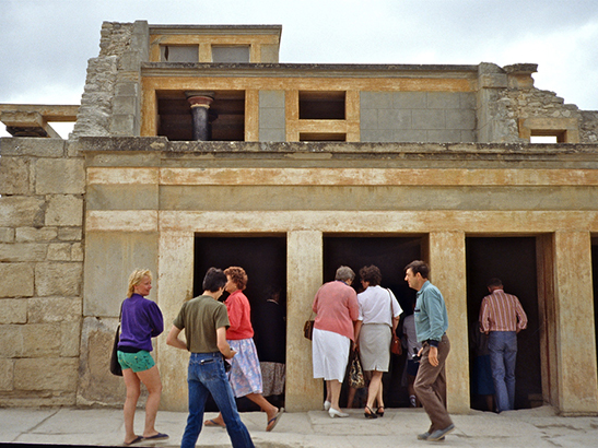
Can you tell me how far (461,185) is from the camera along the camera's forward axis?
7535mm

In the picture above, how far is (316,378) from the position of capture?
7078 millimetres

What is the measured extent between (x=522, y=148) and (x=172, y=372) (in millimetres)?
4948

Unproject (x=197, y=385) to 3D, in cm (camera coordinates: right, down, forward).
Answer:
(-80, 127, 484)

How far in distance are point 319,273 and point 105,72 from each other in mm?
9643

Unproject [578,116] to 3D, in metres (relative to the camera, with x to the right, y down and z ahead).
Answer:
(6.71, -2.58, 14.90)

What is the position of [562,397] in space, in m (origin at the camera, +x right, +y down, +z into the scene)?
(3.09, 2.03, 7.28)

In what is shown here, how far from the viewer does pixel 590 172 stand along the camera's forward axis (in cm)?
762

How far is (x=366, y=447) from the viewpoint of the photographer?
546 centimetres

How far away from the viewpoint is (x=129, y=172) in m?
7.31

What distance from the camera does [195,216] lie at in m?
7.31

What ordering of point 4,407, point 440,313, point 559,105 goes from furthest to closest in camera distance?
point 559,105, point 4,407, point 440,313

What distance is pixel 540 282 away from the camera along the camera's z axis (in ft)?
25.9

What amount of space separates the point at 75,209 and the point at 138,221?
76cm

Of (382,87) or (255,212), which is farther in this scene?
(382,87)

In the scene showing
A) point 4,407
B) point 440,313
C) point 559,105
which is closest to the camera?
point 440,313

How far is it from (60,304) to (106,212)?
118cm

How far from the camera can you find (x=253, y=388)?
6052mm

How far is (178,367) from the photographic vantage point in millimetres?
7039

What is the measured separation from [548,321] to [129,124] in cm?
1002

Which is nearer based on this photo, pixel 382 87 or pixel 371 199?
pixel 371 199

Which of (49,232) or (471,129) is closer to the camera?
(49,232)

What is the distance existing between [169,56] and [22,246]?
1307 centimetres
